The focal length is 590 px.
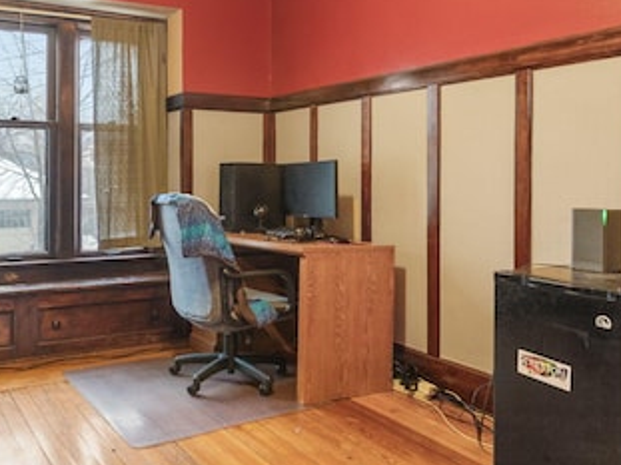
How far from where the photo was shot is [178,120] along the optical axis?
424cm

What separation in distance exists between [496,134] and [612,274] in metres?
0.99

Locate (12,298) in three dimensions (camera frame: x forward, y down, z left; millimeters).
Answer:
(3505, 426, 1894)

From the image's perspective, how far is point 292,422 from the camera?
9.98 feet

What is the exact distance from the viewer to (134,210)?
4171 mm

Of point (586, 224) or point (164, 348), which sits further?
point (164, 348)

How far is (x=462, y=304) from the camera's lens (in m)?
3.42

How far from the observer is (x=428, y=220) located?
3.53 m

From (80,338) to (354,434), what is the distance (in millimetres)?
1953

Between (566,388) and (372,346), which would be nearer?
(566,388)

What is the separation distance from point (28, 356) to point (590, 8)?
361 centimetres

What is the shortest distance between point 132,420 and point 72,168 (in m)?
1.97

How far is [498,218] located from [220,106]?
2.14 m

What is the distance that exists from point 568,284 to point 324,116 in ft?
7.50

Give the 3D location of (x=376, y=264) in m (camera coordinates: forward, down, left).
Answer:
(3.47, 0.17, -0.34)

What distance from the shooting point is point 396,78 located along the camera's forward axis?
3625mm

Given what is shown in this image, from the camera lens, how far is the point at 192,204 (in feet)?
9.79

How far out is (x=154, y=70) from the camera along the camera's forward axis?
422 centimetres

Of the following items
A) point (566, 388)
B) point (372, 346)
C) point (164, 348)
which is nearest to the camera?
point (566, 388)

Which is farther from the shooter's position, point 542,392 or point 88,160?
point 88,160

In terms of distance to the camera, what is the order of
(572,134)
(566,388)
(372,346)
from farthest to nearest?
(372,346)
(572,134)
(566,388)

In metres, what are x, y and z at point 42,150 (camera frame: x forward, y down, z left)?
(3.92, -0.59, 1.92)

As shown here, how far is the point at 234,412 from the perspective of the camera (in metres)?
3.09
